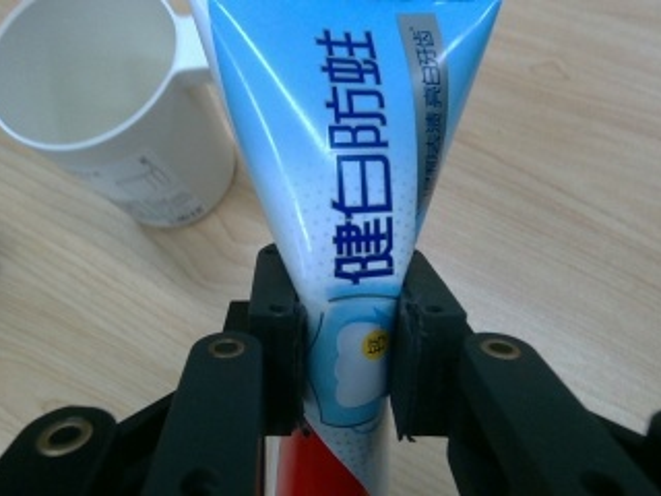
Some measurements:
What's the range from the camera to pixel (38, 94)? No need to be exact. Roughly 18 cm from the viewpoint.
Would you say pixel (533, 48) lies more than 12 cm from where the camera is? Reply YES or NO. YES.
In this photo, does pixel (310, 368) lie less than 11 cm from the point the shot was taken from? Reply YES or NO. YES.
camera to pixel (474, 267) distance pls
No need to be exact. It's roughly 23 cm from the lens.
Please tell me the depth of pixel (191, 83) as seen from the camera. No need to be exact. 16 cm from the camera.
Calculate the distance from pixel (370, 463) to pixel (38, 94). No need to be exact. I'd say 19 cm.
